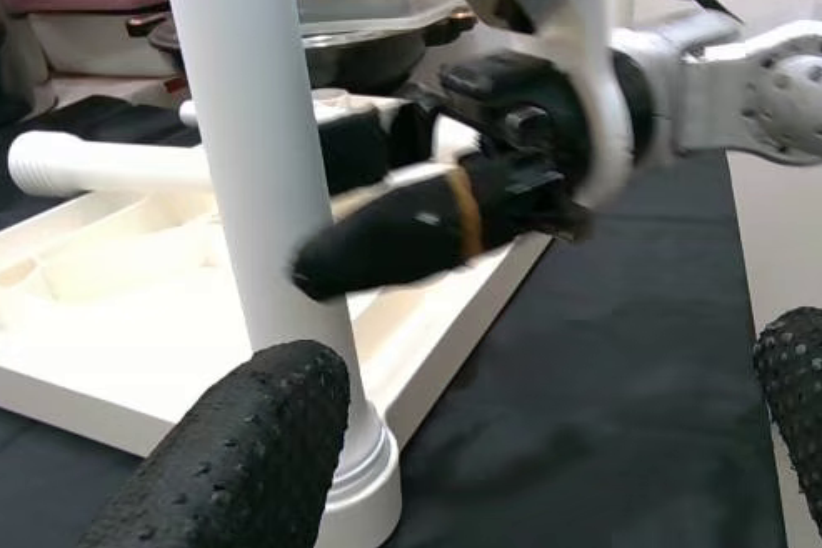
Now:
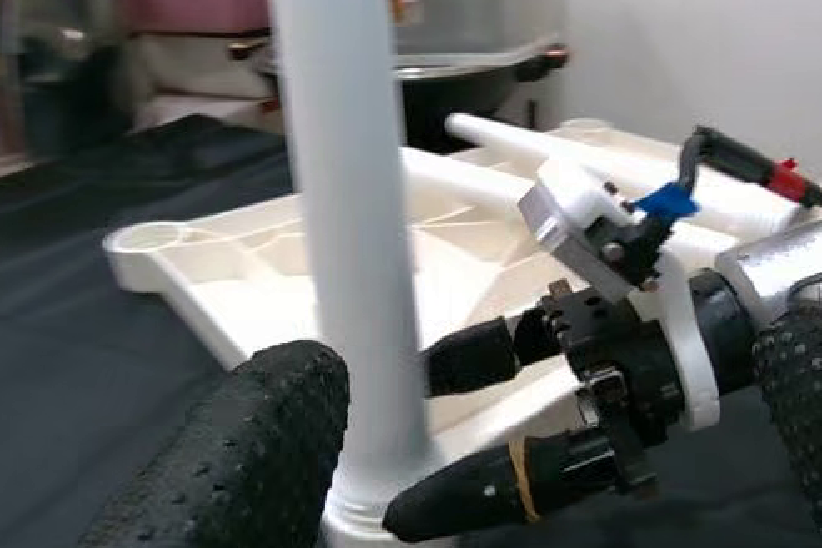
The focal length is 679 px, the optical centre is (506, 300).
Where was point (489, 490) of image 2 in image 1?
moved
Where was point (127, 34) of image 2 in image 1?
[11, 13]
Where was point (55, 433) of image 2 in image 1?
out of view
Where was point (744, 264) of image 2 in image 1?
moved
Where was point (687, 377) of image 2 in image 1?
moved
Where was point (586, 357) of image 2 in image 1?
moved
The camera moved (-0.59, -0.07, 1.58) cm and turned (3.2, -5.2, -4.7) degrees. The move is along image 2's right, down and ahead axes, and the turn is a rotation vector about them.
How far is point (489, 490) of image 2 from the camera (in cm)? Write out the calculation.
Same point in image 1: it moved, so can't triangulate
Depth by eye ≈ 24.3 cm
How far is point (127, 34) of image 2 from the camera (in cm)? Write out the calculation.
Same point in image 1: (11, 13)
Lens distortion: small
Without the rotation = (11, 13) rotated by (-3.2, 5.2, 4.7) degrees = (130, 38)
Shift in y = 38 - 34 = 4 px, too small to triangulate
Depth by eye ≈ 85.5 cm
